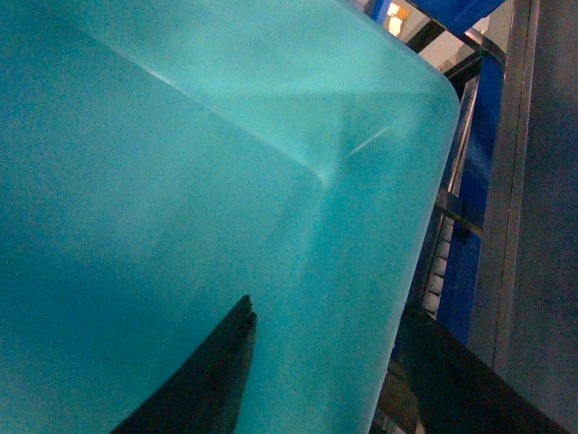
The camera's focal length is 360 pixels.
Q: Going by depth from the camera, is the spot at [504, 248] the nearer one relative to the spot at [163, 100]?
Options: Yes | No
A: No
Q: If I'm looking through this camera, how far away is the spot at [57, 137]?
Options: 1.9 centimetres | 16.6 centimetres | 3.9 centimetres | 8.1 centimetres
A: 16.6 centimetres
Q: If you measured from the camera, would the spot at [529, 129] or the spot at [340, 107] be closer?
Options: the spot at [340, 107] | the spot at [529, 129]
A: the spot at [340, 107]
Q: What's the depth of the spot at [394, 75] in this frame?
Options: 9.1 centimetres | 15.3 centimetres
A: 15.3 centimetres
Q: how far away is the spot at [127, 262] from the camera in this shot
Options: 8.0 centimetres | 16.9 centimetres
A: 16.9 centimetres
